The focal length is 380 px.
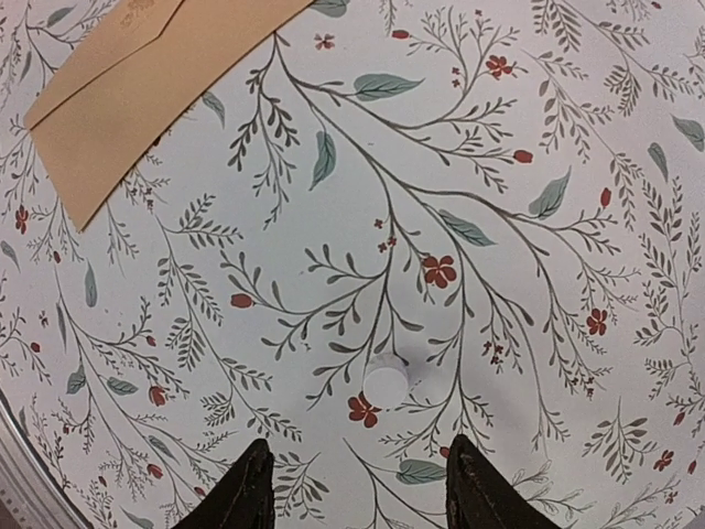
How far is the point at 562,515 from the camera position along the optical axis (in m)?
0.171

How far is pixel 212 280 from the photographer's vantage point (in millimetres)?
175

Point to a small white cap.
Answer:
(386,384)

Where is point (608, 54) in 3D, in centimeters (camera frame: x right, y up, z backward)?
(14.2, 11.5, -15.4)

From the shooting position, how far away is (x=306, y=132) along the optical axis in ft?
0.551

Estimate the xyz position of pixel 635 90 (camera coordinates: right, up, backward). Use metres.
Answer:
(0.157, 0.095, -0.154)

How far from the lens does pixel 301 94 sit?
0.167 meters

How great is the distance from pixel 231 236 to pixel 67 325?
13.0 cm

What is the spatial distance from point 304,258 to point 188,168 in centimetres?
7.6

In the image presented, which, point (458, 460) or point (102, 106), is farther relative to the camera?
point (102, 106)

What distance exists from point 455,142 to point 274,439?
172 millimetres

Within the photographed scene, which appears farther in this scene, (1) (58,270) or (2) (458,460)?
(1) (58,270)

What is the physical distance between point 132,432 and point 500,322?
218mm

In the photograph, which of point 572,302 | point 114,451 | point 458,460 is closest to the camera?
point 458,460

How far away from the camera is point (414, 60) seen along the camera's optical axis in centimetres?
16.2

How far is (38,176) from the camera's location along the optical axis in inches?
7.11

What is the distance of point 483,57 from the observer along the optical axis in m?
0.160

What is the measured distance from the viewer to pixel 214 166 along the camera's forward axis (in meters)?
0.172
